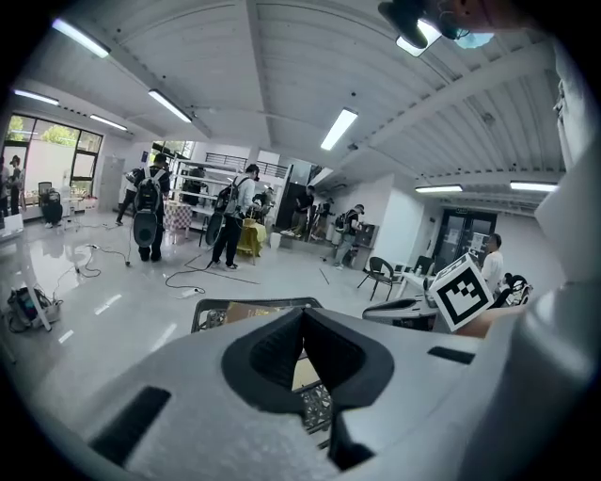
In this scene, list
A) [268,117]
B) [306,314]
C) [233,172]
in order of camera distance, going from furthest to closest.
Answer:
[233,172], [268,117], [306,314]

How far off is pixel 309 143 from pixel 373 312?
12.163ft

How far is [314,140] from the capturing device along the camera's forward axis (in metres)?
2.814

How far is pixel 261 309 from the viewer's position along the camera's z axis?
1.784 ft

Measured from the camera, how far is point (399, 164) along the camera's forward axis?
2.603m

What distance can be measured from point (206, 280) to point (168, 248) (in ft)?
4.159

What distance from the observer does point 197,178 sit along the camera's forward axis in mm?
2966

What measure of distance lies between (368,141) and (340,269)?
112.46 inches

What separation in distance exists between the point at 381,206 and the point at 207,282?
158.50 inches

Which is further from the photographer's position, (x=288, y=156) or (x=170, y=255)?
(x=288, y=156)

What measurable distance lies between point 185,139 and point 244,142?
2.006m

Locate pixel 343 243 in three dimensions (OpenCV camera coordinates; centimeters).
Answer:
(105.9, 7.1, 338.3)

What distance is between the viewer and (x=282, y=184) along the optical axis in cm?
484.9

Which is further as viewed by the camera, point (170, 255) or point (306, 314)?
point (170, 255)

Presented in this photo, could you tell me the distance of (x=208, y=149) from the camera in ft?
11.871

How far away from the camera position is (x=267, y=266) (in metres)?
2.527

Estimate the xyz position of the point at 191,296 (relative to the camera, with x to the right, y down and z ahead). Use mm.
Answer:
(-1182, 607, 1261)

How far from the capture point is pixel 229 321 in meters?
0.430

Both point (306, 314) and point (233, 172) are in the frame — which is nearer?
point (306, 314)

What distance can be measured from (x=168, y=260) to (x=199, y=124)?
323.7 cm

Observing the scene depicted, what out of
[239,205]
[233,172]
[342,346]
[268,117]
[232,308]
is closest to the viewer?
[342,346]

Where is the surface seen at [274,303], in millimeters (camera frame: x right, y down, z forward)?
(-132, 318, 673)

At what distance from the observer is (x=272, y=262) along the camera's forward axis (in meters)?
2.813
